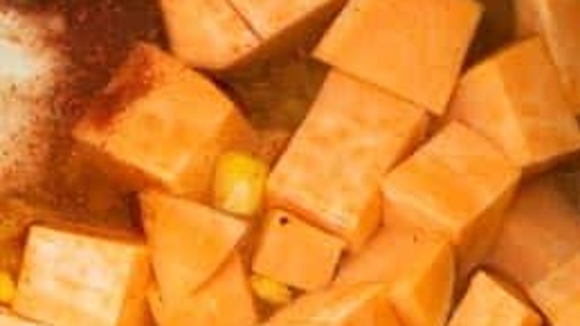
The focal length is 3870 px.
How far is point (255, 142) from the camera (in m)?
0.698
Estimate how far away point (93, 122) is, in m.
0.696
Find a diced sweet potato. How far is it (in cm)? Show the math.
Position in the image: (345, 156)
Edge pixels: (309, 219), (383, 88)
Size in the image = √((383 - 309)² + (219 - 88)²) = 150 px
Actual size ≈ 2.6 cm
Distance = focal length · actual size / size in the image = 3870 · 2.6 / 150 = 67.1 cm
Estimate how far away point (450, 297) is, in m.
0.672
